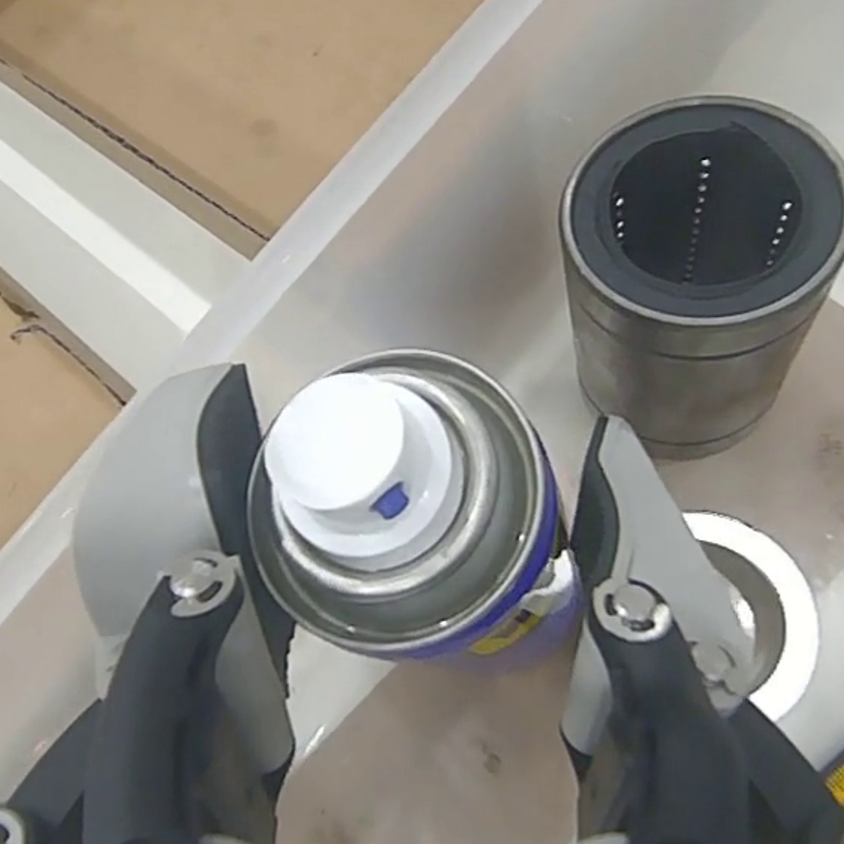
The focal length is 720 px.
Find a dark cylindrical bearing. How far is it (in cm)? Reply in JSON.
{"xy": [707, 223], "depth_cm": 14.7}
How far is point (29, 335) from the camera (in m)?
0.247
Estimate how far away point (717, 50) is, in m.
0.174
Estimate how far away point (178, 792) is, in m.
0.069
